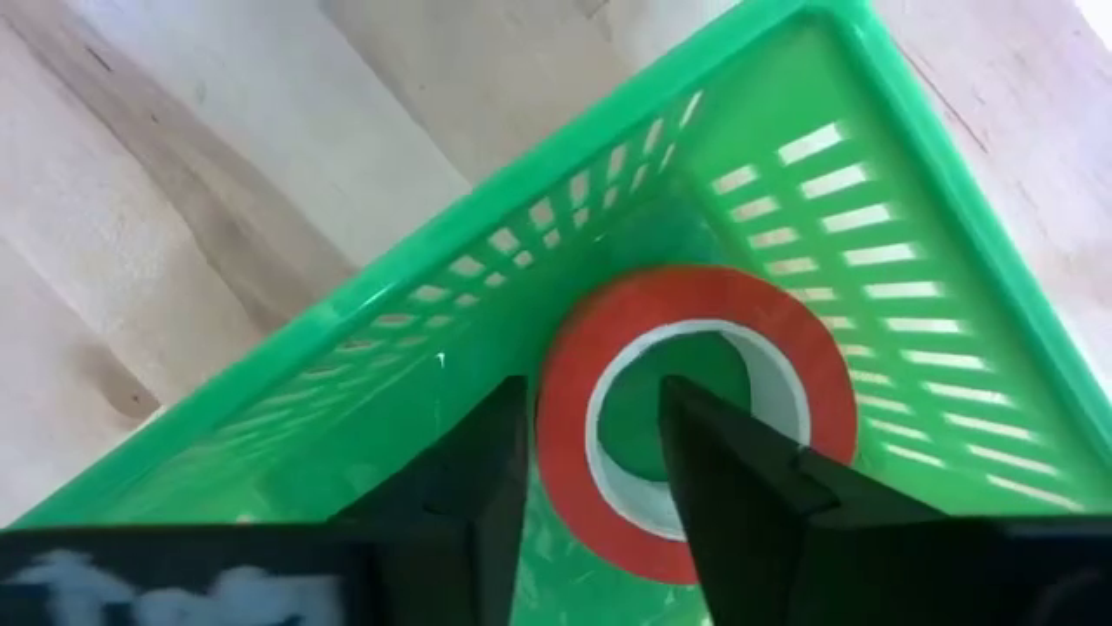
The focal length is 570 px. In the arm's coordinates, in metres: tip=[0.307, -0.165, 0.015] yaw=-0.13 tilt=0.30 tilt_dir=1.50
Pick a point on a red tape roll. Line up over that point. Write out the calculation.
Red tape roll: pixel (666, 303)
Spot straight below the gripper: (606, 404)
Gap right in the image ≈ 0.012 m
Gap up in the image ≈ 0.020 m
Image right, in the arm's axes = (cos(yaw), sin(yaw)) = (cos(-0.13), sin(-0.13)) = (0.992, -0.130)
Image up, in the arm's axes = (-sin(yaw), cos(yaw)) = (0.130, 0.992)
Move = gap right × image right + gap up × image up = 0.012 × (0.992, -0.130) + 0.020 × (0.130, 0.992) = (0.015, 0.018) m
Goal = tip + move = (0.307, -0.165) + (0.015, 0.018) = (0.322, -0.147) m
Distance to move = √(0.015² + 0.018²) = 0.023 m
Lined up to begin with (within 0.02 m)? 0.023 ≥ 0.02, so no
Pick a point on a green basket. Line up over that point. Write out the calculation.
Green basket: pixel (777, 106)
Spot straight below the gripper: (606, 404)
Gap right in the image ≈ 0.025 m
Gap up in the image ≈ 0.052 m
Image right, in the arm's axes = (cos(yaw), sin(yaw)) = (cos(-0.13), sin(-0.13)) = (0.992, -0.130)
Image up, in the arm's axes = (-sin(yaw), cos(yaw)) = (0.130, 0.992)
Move = gap right × image right + gap up × image up = 0.025 × (0.992, -0.130) + 0.052 × (0.130, 0.992) = (0.032, 0.048) m
Goal = tip + move = (0.307, -0.165) + (0.032, 0.048) = (0.339, -0.117) m
Distance to move = √(0.032² + 0.048²) = 0.058 m
Lined up to begin with (within 0.02 m)? 0.058 ≥ 0.02, so no
